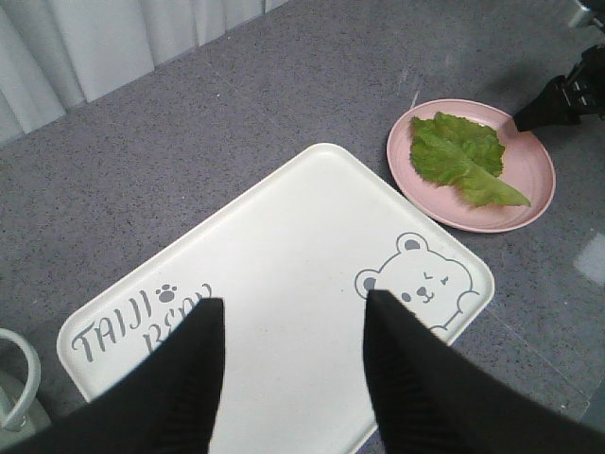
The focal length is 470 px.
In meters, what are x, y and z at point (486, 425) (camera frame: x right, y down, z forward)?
(0.026, 0.029, 0.064)

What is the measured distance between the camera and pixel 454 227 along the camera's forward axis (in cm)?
53.8

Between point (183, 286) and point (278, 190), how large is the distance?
15.3 cm

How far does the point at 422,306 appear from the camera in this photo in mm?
479

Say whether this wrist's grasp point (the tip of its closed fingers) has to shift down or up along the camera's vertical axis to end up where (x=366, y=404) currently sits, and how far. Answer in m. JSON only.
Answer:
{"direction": "down", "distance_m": 0.149}

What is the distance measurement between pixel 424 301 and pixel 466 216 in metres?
0.12

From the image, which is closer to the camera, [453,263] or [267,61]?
[453,263]

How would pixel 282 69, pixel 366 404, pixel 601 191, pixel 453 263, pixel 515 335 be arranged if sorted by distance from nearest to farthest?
pixel 366 404
pixel 515 335
pixel 453 263
pixel 601 191
pixel 282 69

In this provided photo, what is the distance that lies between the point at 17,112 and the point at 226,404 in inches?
16.44

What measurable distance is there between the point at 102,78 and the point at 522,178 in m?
0.54

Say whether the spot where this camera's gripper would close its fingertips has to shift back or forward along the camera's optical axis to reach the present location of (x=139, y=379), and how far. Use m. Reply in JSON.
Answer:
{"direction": "back", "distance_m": 0.042}

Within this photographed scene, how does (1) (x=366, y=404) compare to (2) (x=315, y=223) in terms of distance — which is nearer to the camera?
(1) (x=366, y=404)

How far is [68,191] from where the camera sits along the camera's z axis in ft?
1.78

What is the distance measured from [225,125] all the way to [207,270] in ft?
0.69

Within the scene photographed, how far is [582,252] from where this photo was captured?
0.53m

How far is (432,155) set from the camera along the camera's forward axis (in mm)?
567

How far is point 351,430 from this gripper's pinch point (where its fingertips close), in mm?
341

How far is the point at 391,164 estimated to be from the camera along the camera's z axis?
54.9cm

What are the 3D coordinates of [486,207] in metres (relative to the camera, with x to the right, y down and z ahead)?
(0.230, 0.001, 0.552)

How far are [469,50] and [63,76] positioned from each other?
1.869ft

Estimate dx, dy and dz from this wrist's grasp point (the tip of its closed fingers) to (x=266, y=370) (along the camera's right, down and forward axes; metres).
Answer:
(-0.023, 0.123, 0.318)

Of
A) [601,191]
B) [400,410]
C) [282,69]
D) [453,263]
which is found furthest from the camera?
[282,69]

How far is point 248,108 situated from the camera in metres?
0.63

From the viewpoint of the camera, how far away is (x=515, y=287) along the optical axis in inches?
19.68

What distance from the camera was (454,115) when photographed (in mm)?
606

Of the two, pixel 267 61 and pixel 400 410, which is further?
pixel 267 61

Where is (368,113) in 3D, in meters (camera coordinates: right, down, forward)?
(0.104, -0.127, 0.631)
